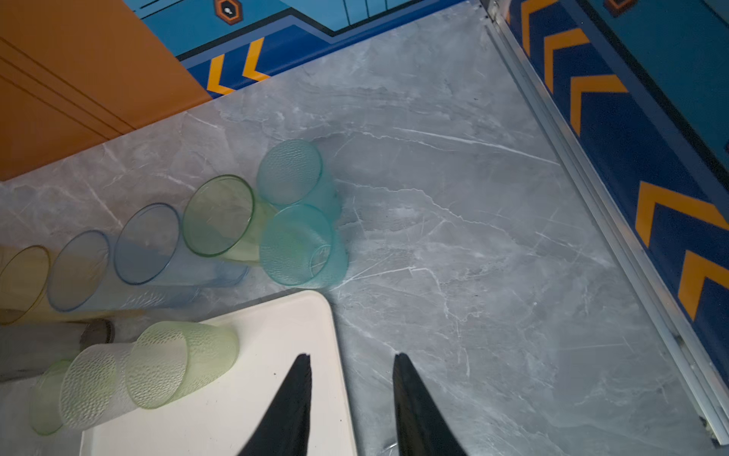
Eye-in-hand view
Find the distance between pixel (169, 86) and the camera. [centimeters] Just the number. 51.6
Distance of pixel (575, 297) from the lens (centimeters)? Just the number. 28.8
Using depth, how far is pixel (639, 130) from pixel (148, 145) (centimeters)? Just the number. 79.7
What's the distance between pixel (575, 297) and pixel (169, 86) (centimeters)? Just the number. 74.2
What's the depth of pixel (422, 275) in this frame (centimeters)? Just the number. 33.1
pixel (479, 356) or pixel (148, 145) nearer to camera pixel (479, 356)
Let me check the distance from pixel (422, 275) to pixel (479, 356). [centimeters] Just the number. 10.4
